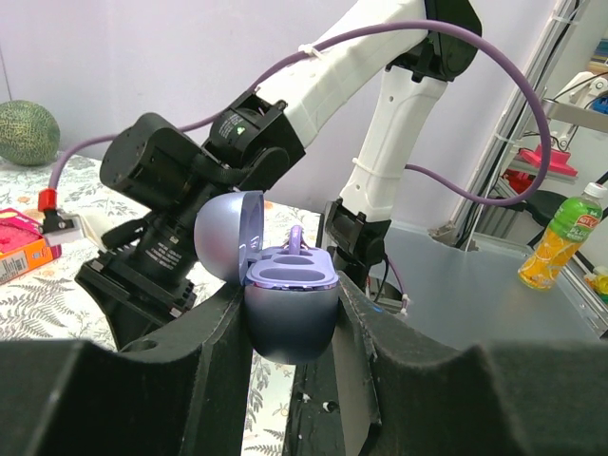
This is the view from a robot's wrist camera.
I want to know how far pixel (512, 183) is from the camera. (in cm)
140.0
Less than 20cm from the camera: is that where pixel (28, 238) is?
No.
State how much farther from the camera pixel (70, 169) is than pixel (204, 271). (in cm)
18.6
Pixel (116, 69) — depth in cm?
76.5
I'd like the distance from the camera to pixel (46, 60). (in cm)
77.5
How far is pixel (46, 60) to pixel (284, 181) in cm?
56.4
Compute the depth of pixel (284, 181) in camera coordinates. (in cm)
85.8
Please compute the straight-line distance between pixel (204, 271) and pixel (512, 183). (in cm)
128.7
